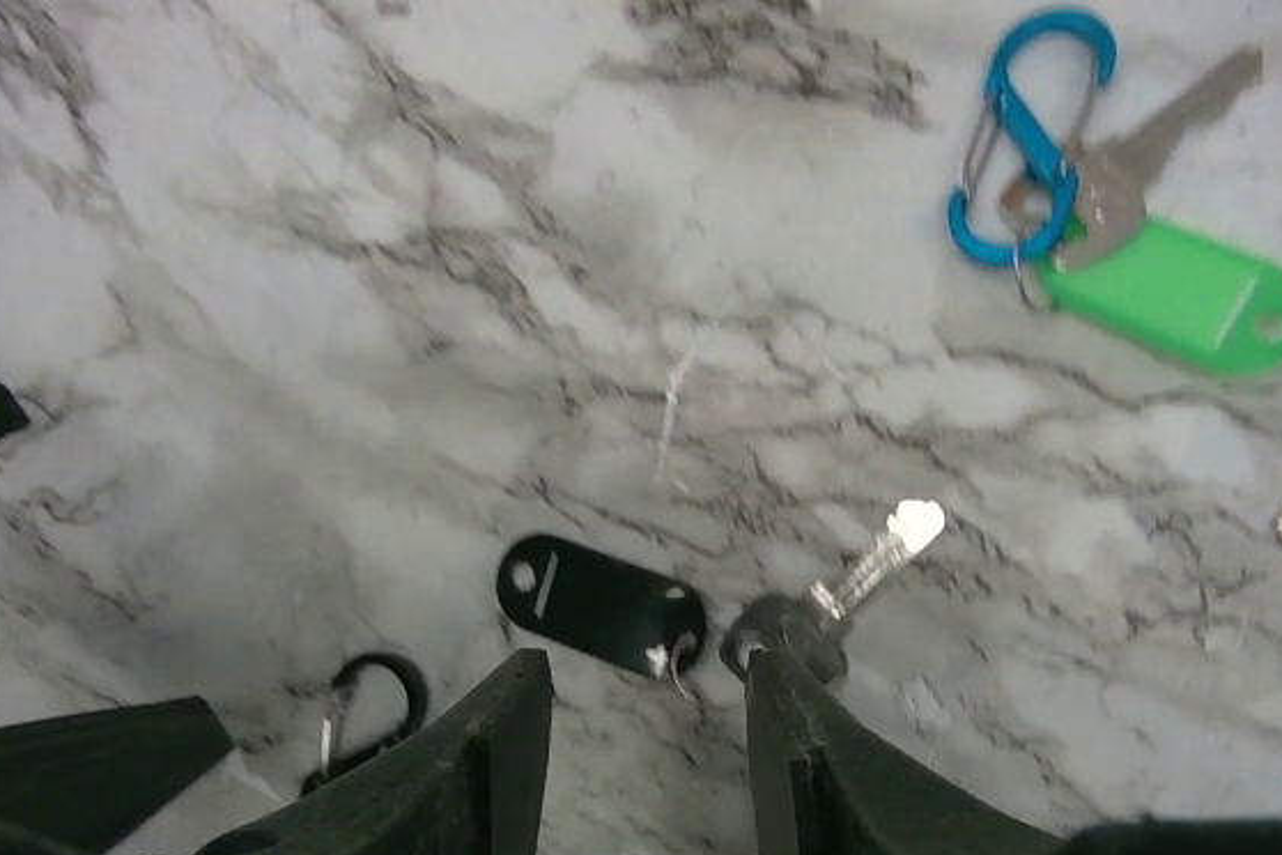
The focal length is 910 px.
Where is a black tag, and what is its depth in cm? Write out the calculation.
Location: (635, 619)
Opposite edges: (499, 569), (704, 644)
Apparent size = √((704 - 499)² + (644 - 569)²) = 218 px
Real size ≈ 4.8 cm
Depth = focal length · real size / apparent size = 910 · 4.8 / 218 = 20.0 cm
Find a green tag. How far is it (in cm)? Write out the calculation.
Location: (1207, 304)
Opposite edges: (1153, 349), (1197, 235)
Apparent size = √((1197 - 1153)² + (349 - 235)²) = 122 px
Real size ≈ 2.2 cm
Depth = focal length · real size / apparent size = 910 · 2.2 / 122 = 16.4 cm
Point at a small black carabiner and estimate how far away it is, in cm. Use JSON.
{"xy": [345, 688], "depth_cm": 20.7}
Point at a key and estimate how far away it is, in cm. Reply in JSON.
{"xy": [805, 626], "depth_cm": 18.3}
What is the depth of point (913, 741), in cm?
17.9
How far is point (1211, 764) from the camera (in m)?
0.167
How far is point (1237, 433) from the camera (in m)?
0.167
